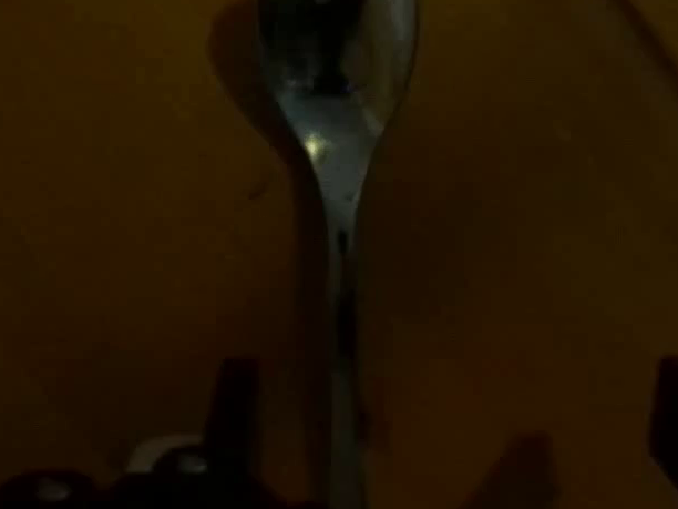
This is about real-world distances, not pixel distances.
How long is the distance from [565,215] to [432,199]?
29 mm

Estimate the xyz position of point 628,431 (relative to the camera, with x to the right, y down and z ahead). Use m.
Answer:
(0.066, 0.041, 0.187)

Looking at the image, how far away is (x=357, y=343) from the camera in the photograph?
185mm

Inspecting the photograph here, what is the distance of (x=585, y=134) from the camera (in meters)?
0.18

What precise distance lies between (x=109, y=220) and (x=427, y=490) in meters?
0.10

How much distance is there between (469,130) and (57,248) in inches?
3.78

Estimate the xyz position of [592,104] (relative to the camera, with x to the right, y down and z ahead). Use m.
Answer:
(0.054, -0.032, 0.179)

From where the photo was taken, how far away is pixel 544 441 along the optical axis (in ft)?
0.61

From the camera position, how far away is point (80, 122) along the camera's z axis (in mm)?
180

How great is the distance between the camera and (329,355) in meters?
0.18

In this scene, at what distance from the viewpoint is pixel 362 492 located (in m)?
0.19

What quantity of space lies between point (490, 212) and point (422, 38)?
40mm

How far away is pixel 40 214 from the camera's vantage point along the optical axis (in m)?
0.18

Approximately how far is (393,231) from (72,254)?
73 mm

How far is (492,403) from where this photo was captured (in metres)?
0.19

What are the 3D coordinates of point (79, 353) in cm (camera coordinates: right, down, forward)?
(-6.0, 2.3, 18.5)

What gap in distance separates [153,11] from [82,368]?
8.2 centimetres

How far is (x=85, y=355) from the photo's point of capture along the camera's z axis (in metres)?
0.18
